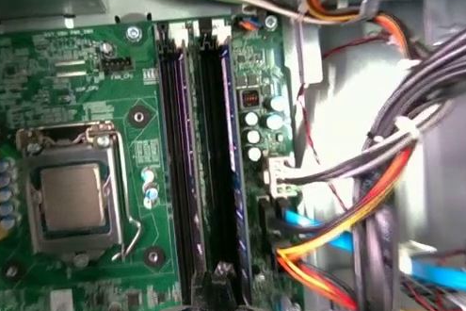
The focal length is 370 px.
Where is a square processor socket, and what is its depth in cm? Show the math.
Location: (71, 188)
Edge pixels: (68, 166), (77, 230)
Apparent size = √((77 - 68)² + (230 - 166)²) = 65 px
Real size ≈ 3.3 cm
Distance from the camera = focal length × real size / apparent size = 370 × 3.3 / 65 = 18.8 cm
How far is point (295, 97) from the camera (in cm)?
21.0
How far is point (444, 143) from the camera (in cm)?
22.5
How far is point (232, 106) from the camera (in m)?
0.177
